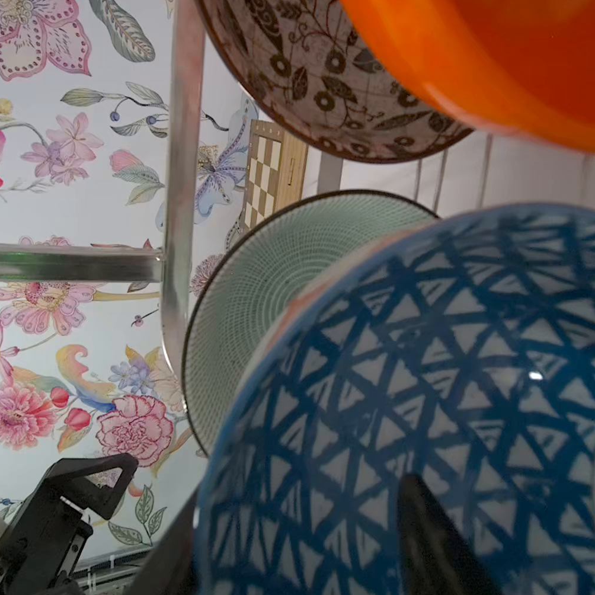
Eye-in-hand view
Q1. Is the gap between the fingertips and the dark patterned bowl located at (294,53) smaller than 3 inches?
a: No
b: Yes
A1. a

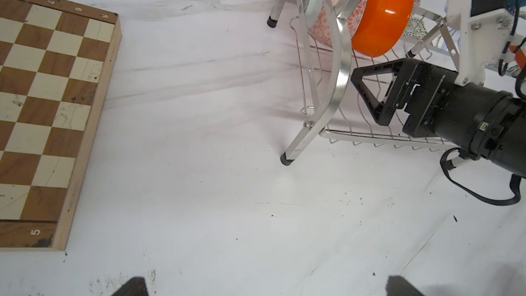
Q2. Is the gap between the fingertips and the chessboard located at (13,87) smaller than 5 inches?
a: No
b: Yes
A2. a

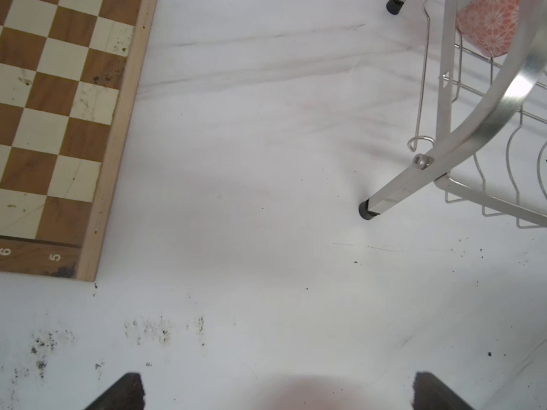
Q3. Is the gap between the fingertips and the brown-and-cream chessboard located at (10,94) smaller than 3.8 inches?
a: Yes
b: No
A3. b

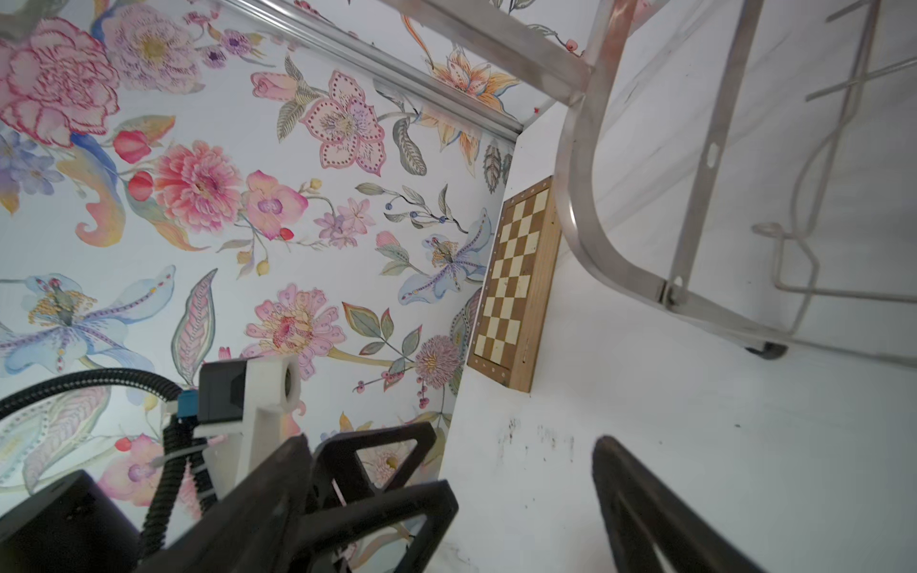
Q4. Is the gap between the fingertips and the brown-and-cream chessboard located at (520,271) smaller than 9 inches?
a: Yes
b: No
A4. b

